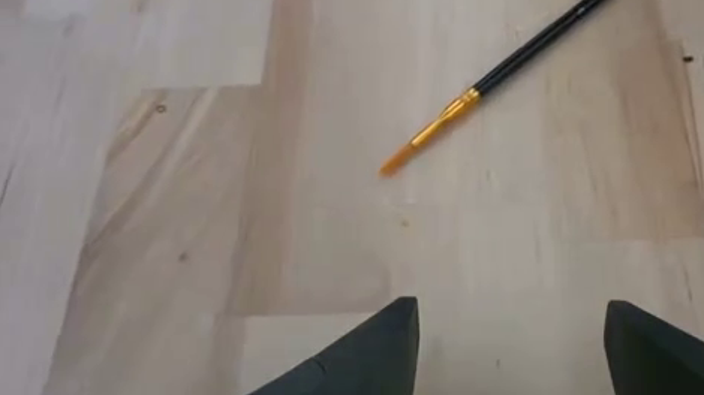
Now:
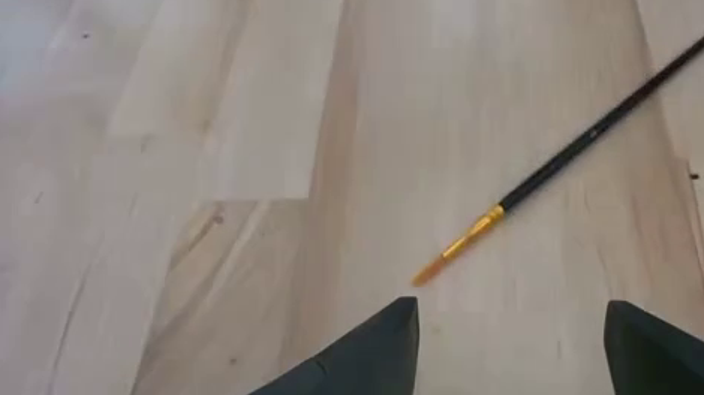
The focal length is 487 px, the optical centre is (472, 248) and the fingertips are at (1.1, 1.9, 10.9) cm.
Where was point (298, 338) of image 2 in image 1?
[255, 232]
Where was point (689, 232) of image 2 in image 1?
[681, 120]
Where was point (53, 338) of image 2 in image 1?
out of view
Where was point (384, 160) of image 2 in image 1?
[347, 42]
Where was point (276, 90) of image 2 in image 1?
out of view
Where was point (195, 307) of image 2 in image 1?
[138, 203]
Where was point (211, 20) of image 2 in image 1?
out of view
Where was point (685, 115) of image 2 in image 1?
out of view
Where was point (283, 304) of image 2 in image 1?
[237, 197]
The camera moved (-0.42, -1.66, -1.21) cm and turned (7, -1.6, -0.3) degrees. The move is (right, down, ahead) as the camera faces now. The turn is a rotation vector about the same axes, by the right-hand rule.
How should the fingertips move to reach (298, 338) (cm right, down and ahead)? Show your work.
Same point in image 1: (255, 232)
Lens distortion: small
With the camera's turn undone = (255, 232) rotated by (-7, 1.6, 0.3) degrees = (270, 290)
Shift in y = 290 - 338 = -48 px
Pixels from centre = 290 - 248 = 42 px
Depth = (focal length * move down - pixels from centre * move ahead) / shift = (487 * (-1.66) - 42 * (-1.21)) / (-48) = (-808.42 - (-50.82)) / (-48) = -757.6 / (-48) = 15.8 cm
Right of the camera = (x - centre x) * depth / focal length = (298 - 472) * 15.8 / 487 = -5.6 cm
Down from the camera = (y - centre y) * depth / focal length = (338 - 248) * 15.8 / 487 = 2.9 cm
Offset = (right, down, depth) - fingertips = (-5.6, 2.9, 15.8) - (1.1, 1.9, 10.9) = (-6.7, 1.0, 4.9) cm
Between the fingers? no
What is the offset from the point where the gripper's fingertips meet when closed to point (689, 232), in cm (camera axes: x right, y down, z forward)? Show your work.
Same point in image 1: (681, 120)
Lens distortion: small
With the camera's turn undone = (681, 120) rotated by (-7, 1.6, 0.3) degrees = (693, 182)
Shift in y = 182 - 232 = -50 px
Pixels from centre = 182 - 248 = -66 px
Depth = (focal length * move down - pixels from centre * move ahead) / shift = (487 * (-1.66) - (-66) * (-1.21)) / (-50) = (-808.42 - 79.86) / (-50) = -888.28 / (-50) = 17.8 cm
Right of the camera = (x - centre x) * depth / focal length = (689 - 472) * 17.8 / 487 = 7.9 cm
Down from the camera = (y - centre y) * depth / focal length = (232 - 248) * 17.8 / 487 = -0.6 cm
Offset = (right, down, depth) - fingertips = (7.9, -0.6, 17.8) - (1.1, 1.9, 10.9) = (6.8, -2.5, 6.9) cm
Between the fingers? no
